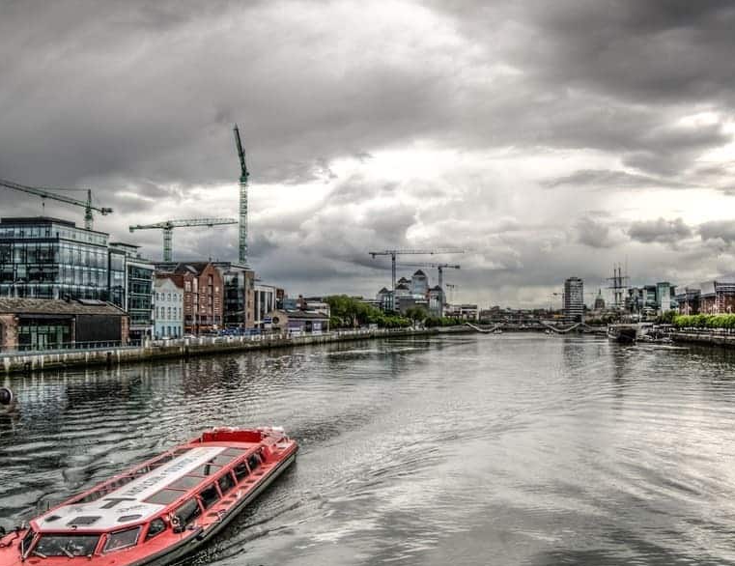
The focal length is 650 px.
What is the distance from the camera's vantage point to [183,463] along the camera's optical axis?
28.2 m

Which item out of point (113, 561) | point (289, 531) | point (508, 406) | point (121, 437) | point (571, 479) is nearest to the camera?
point (113, 561)

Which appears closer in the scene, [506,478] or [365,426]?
[506,478]

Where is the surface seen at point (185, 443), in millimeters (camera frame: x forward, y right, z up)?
(34180, -9501, -8542)

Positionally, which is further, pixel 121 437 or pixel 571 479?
pixel 121 437

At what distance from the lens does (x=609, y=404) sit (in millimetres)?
58728

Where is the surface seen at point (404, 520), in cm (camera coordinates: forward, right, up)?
(2613, 151, -974)

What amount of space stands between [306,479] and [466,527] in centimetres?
1031

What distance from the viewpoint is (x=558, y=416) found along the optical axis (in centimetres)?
5188

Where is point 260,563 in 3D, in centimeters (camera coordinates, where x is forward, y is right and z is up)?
(2174, -361, -954)

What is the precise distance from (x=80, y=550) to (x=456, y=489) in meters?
17.3

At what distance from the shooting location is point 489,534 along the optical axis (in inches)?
954

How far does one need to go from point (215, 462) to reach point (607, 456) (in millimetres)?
22246

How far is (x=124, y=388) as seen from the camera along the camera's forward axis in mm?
69577

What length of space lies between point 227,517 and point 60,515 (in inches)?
245

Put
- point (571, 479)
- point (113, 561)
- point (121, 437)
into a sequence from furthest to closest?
point (121, 437) → point (571, 479) → point (113, 561)

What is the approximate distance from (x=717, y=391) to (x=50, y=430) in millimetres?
62291

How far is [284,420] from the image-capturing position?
49.8 metres

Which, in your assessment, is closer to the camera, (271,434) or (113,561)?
(113,561)

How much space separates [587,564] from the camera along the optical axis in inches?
833

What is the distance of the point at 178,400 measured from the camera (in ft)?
198

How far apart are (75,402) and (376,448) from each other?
3176cm

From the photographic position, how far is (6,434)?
4247 cm
